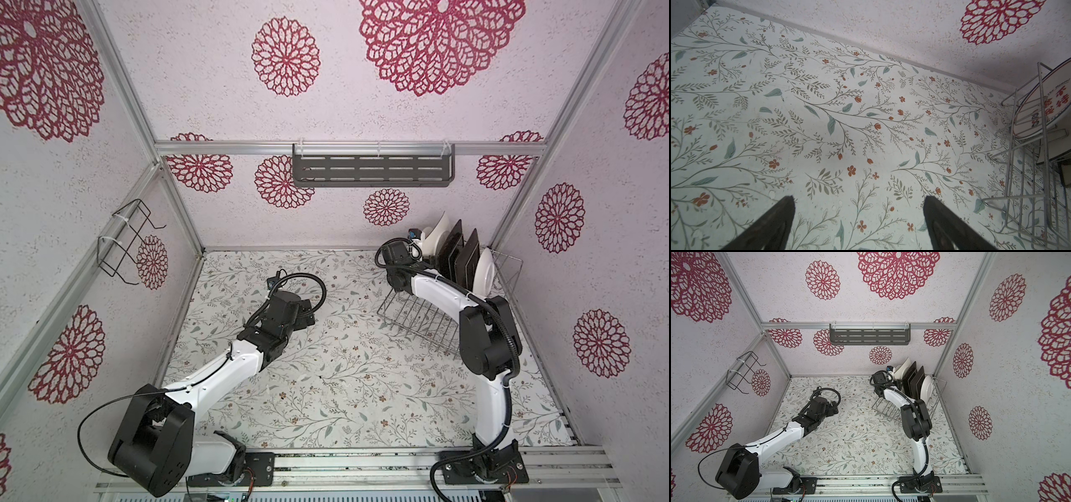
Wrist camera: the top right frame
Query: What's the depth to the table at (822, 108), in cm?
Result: 29.1 centimetres
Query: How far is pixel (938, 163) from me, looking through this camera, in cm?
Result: 29.9 centimetres
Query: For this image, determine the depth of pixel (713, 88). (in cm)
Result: 25.7 centimetres
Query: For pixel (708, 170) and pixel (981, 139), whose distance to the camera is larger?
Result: Pixel (981, 139)
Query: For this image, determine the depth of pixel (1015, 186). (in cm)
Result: 32.0 centimetres
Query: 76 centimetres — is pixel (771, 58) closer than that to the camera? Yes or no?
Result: Yes
